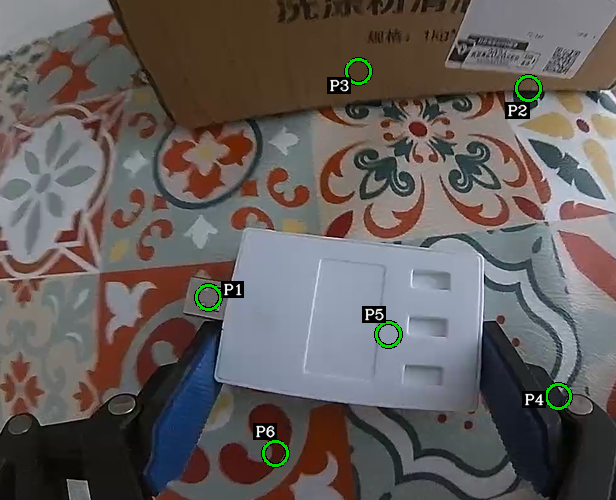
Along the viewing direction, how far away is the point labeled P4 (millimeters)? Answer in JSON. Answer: {"value_mm": 72}
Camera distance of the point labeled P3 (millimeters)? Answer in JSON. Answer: {"value_mm": 140}
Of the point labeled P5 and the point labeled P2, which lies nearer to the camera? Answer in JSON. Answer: {"value": "point labeled P5"}
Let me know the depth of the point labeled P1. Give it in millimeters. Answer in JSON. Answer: {"value_mm": 139}
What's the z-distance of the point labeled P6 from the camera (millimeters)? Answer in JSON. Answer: {"value_mm": 118}
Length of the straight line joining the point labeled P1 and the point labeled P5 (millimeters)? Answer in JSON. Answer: {"value_mm": 68}
